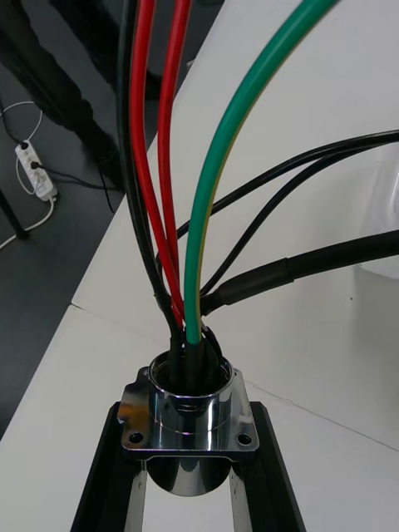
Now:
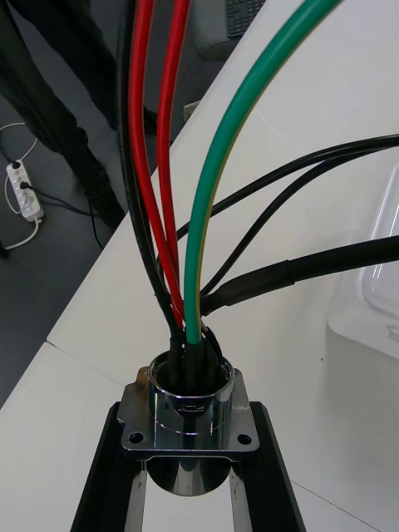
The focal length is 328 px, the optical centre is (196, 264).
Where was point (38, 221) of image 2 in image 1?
[53, 200]
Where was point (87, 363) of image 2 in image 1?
[112, 321]
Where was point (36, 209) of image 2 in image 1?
[50, 187]
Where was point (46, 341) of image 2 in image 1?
[71, 304]
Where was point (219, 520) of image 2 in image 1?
hidden
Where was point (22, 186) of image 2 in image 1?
[33, 166]
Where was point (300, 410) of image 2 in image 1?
[332, 351]
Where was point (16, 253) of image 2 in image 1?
[34, 234]
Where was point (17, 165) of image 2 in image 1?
[25, 145]
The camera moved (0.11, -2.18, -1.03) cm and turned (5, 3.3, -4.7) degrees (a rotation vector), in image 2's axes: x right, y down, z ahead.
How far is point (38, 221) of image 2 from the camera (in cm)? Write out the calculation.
In image 1: (53, 200)
Lens distortion: small
Corrected for the turn = (53, 200) rotated by (-5, -3.3, 4.7) degrees = (37, 216)
Shift in y = 216 - 221 = -5 px, too small to triangulate
Estimated depth ≈ 123.8 cm
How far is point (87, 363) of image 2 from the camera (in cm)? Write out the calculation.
In image 1: (112, 321)
Lens distortion: small
Corrected for the turn = (112, 321) rotated by (-5, -3.3, 4.7) degrees = (84, 344)
Shift in y = 344 - 363 = -19 px
Pixels from centre = 344 - 264 = 80 px
Depth = (focal length × move down - pixels from centre × move ahead) / shift = (328 × (-2.18) - 80 × (-1.03)) / (-19) = (-715.04 - (-82.4)) / (-19) = -632.64 / (-19) = 33.3 cm
